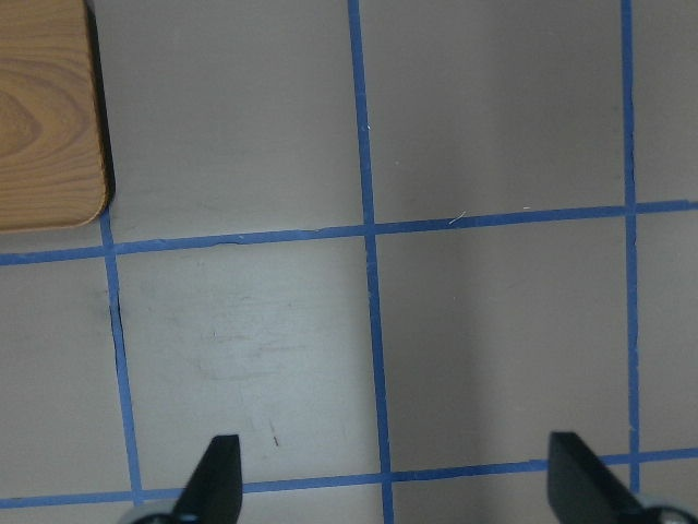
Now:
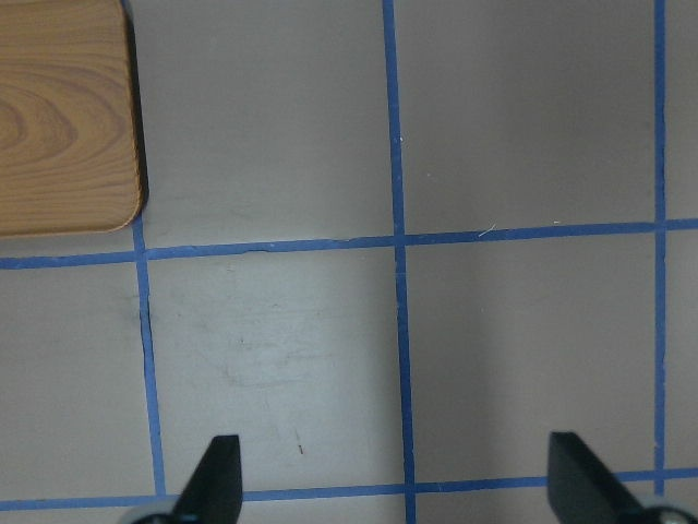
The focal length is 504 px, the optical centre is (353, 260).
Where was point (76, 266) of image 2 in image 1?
[44, 263]
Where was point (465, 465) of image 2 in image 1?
[440, 453]
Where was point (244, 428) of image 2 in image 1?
[219, 421]
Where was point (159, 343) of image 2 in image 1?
[131, 338]
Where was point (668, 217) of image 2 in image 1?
[637, 201]
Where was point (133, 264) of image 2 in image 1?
[102, 259]
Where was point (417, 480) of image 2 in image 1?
[393, 469]
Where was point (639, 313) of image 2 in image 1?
[611, 297]
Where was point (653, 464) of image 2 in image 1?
[629, 447]
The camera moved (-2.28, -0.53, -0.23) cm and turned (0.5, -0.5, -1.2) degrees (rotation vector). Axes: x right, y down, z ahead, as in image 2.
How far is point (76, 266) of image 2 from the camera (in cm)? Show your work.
In image 1: (44, 263)
Lens distortion: small
Corrected for the turn = (44, 263) rotated by (-0.5, 0.5, 1.2) degrees = (50, 261)
Parallax in x = 50 - 76 = -26 px
Pixels from centre = 50 - 353 = -303 px
Depth = (focal length * move right - pixels from centre * move ahead) / parallax = (504 * (-2.28) - (-303) * (-0.23)) / (-26) = (-1149.12 - 69.69) / (-26) = -1218.81 / (-26) = 46.9 cm
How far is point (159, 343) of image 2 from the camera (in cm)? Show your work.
In image 1: (131, 338)
Lens distortion: small
Corrected for the turn = (131, 338) rotated by (-0.5, 0.5, 1.2) degrees = (134, 338)
Parallax in x = 134 - 159 = -25 px
Pixels from centre = 134 - 353 = -219 px
Depth = (focal length * move right - pixels from centre * move ahead) / parallax = (504 * (-2.28) - (-219) * (-0.23)) / (-25) = (-1149.12 - 50.37) / (-25) = -1199.49 / (-25) = 48.0 cm
